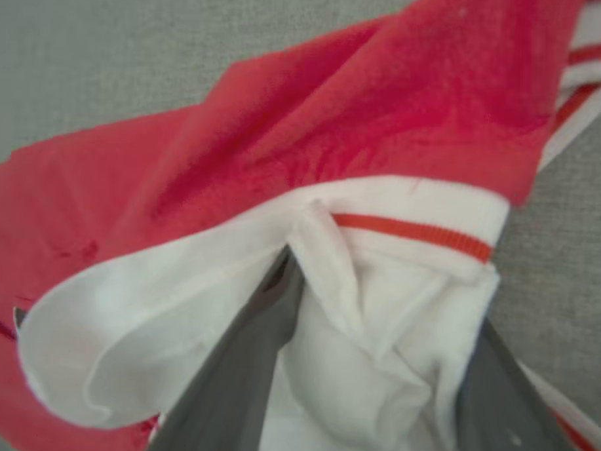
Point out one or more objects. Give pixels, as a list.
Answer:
- garment (354, 118)

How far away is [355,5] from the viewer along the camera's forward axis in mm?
102

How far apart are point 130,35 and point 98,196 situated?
0.08m

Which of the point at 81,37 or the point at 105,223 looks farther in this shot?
the point at 81,37

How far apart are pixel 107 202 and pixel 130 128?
1.31 inches

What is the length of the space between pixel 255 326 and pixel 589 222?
8.4cm

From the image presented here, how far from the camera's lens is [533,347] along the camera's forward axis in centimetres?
7.6

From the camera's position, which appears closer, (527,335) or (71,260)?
(527,335)

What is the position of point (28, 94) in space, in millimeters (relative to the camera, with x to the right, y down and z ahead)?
(-160, -78, 207)

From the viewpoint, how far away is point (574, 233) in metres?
0.07

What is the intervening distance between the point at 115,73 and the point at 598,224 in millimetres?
198

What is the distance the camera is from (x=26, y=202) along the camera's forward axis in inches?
7.00

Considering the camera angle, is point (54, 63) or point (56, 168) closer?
point (56, 168)

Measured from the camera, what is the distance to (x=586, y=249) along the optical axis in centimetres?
7.0

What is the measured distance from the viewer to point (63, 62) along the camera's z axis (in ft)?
0.62

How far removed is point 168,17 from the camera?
146mm

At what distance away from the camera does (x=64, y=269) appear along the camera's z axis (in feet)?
0.54

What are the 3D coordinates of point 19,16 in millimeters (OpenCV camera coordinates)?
(-185, -138, 226)
